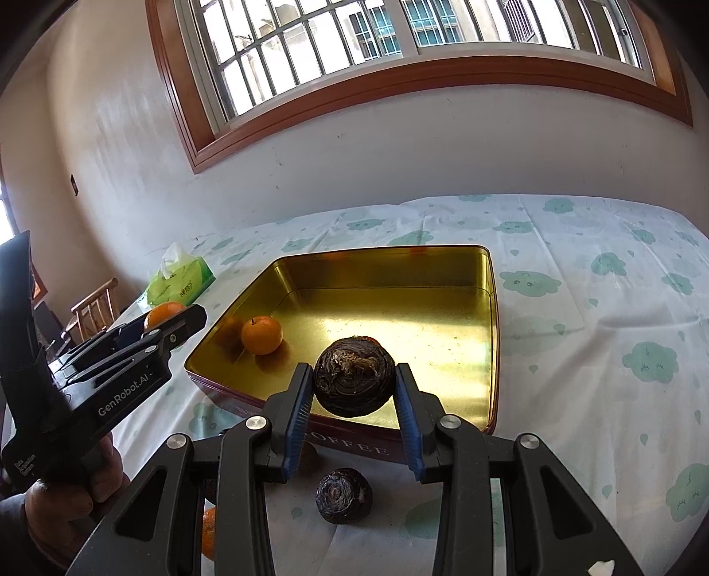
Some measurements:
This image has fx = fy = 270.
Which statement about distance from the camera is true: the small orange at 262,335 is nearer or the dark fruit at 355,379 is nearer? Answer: the dark fruit is nearer
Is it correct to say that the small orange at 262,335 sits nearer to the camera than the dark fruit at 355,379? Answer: no
